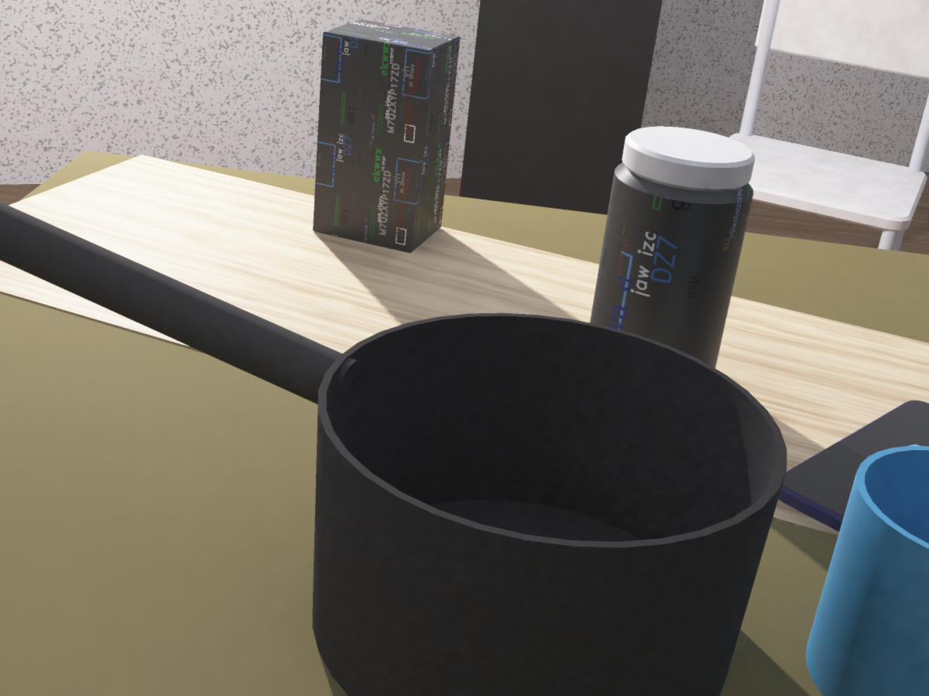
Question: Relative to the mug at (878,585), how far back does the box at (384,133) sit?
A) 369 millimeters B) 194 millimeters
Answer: A

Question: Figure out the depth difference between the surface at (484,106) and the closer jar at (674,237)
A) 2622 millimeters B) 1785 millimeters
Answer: A

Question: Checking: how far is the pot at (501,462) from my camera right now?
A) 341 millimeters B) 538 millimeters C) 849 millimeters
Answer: B

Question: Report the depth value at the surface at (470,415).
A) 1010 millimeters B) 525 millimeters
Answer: B

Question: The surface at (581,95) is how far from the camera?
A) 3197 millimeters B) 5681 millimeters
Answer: A

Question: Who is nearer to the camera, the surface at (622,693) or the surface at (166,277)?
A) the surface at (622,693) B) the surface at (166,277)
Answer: A

